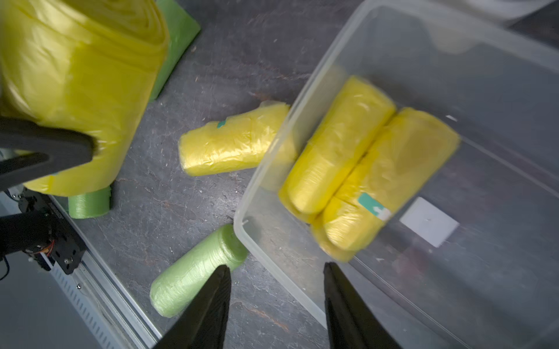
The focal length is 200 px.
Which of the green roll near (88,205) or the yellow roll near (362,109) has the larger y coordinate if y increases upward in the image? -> the yellow roll
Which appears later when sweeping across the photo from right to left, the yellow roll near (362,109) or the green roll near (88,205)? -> the green roll
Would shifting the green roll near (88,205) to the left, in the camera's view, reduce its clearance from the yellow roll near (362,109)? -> no
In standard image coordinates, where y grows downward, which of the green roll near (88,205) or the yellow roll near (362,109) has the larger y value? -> the green roll
